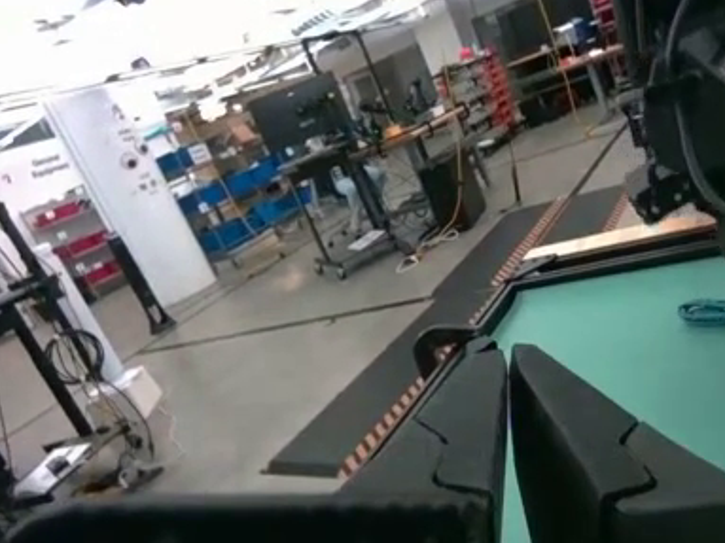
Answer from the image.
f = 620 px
How much more distant than point (112, 441) is point (243, 142)?
(A) 131 cm
(B) 266 cm
(C) 65 cm
(D) 32 cm
-> B
Looking at this photo, what's the depth of point (529, 201)?
(A) 432 cm
(B) 827 cm
(C) 1582 cm
-> A
Do you think point (474, 29) or point (366, 322) is closer to the camera?
(A) point (474, 29)
(B) point (366, 322)
-> B
Report the point-to-point distance between point (112, 441) and point (194, 105).
(A) 345 cm
(B) 619 cm
-> A
Is the distance from the camera to point (194, 105) smaller than the distance from the camera to point (407, 195)?
(A) Yes
(B) No
-> B
Find the real distance, not the image one, between point (366, 322) and point (407, 195).
(A) 176 cm
(B) 374 cm
-> A
